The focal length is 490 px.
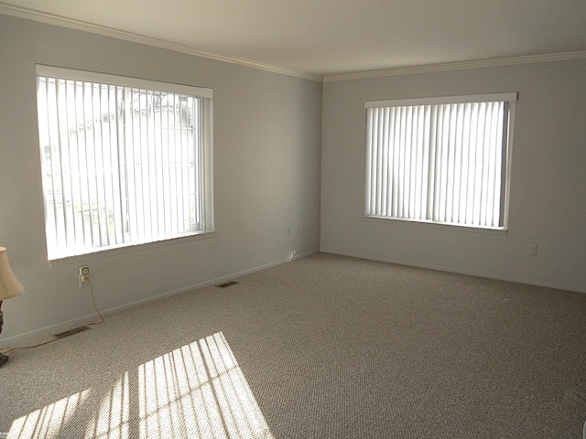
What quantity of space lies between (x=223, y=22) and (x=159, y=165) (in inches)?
61.9

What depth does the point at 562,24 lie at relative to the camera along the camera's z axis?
3.82 m

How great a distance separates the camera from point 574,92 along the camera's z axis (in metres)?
4.96

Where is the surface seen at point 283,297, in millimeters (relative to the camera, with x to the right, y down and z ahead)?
(-96, 781, 4863)

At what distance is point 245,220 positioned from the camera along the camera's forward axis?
5.72 meters

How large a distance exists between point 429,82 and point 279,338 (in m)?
3.69

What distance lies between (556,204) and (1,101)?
17.1ft

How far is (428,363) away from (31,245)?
3.08 metres

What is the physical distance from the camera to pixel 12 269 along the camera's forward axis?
3.66m

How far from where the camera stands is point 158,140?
473 cm

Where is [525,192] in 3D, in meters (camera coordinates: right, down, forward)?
(2.54, -0.30, 5.35)

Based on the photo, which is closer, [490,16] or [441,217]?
[490,16]

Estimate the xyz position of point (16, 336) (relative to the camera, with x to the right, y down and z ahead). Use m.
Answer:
(-2.08, 0.88, 3.68)

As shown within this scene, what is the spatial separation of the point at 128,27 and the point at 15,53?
92 centimetres

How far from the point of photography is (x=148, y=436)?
98.3 inches

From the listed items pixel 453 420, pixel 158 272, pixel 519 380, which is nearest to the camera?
pixel 453 420

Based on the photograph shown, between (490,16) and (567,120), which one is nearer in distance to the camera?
(490,16)

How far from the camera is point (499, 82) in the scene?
17.6 feet

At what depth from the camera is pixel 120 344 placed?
12.1 feet

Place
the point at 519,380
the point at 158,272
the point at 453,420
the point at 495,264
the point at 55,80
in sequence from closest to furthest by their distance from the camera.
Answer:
the point at 453,420
the point at 519,380
the point at 55,80
the point at 158,272
the point at 495,264

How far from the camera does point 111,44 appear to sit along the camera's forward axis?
13.7 feet

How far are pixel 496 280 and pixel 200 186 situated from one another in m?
3.49

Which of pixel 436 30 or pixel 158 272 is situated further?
pixel 158 272
